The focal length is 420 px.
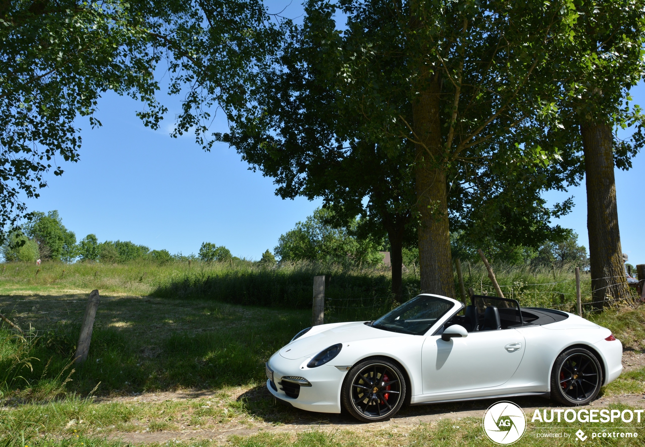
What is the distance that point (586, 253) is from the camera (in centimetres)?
7656

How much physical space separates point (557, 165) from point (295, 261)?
11.1 meters

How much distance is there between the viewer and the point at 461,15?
8.14 m

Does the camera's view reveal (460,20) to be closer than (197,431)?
No

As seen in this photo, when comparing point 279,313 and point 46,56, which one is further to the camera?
point 279,313

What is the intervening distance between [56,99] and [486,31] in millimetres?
9415

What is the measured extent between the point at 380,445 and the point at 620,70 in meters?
8.35

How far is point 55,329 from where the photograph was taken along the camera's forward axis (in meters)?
7.48

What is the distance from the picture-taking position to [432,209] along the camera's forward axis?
797cm

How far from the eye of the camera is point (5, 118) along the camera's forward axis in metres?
9.87

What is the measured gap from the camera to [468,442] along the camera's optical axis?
3963 millimetres

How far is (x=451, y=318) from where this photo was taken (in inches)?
206

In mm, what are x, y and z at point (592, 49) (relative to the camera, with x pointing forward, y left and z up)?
(8969, -5816, 3744)

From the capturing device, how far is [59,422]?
14.8ft

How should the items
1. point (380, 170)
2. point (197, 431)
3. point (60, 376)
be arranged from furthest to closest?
point (380, 170) → point (60, 376) → point (197, 431)

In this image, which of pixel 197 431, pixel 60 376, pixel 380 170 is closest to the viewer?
pixel 197 431

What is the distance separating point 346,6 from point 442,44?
5703mm

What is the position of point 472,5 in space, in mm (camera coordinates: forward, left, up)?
(7129, -2574, 3725)

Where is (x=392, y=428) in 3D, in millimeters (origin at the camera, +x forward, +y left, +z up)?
(4453, -746, -2193)

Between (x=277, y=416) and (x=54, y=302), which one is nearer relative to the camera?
(x=277, y=416)

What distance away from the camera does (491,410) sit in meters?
4.81

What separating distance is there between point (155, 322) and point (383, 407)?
7415 mm

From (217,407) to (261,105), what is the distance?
8.90 meters
